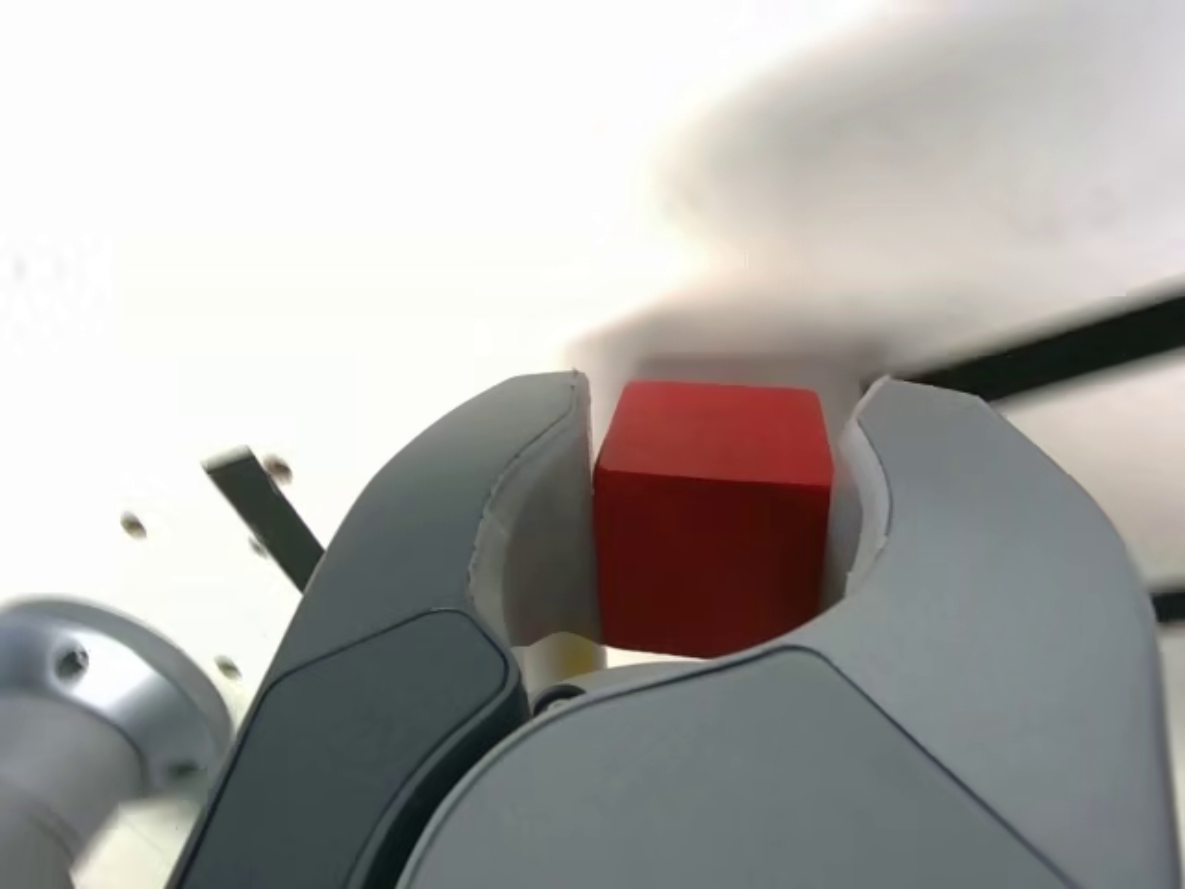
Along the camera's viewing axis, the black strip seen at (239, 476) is 0.224 m out.
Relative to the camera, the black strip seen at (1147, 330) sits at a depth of 0.166 m.
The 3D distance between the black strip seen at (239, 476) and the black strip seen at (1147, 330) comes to 0.248 m.
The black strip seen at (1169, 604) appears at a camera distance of 0.201 m.
